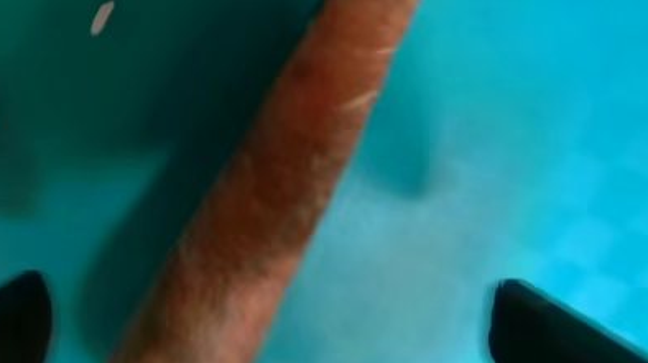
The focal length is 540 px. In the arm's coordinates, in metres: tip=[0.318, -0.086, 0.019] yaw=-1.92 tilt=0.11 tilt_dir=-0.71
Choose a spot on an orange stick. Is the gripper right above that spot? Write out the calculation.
Orange stick: pixel (181, 362)
Spot straight below the gripper: (267, 298)
Offset right in the picture: about -0.016 m
Offset up in the picture: about -0.012 m
Picture right, in the arm's axes = (cos(yaw), sin(yaw)) = (cos(-1.92), sin(-1.92)) = (-0.342, -0.940)
Picture up, in the arm's axes = (-sin(yaw), cos(yaw)) = (0.940, -0.342)
Move = offset right * picture right + offset up * picture up = -0.016 * (-0.342, -0.940) + (-0.012) * (0.940, -0.342) = (-0.006, 0.019) m
New position = tip + move = (0.318, -0.086) + (-0.006, 0.019) = (0.312, -0.067) m
Distance to move = sqrt((-0.006)^2 + 0.019^2) = 0.01992 m
Lined up (within 0.02 m)? 0.01992 < 0.02, so yes
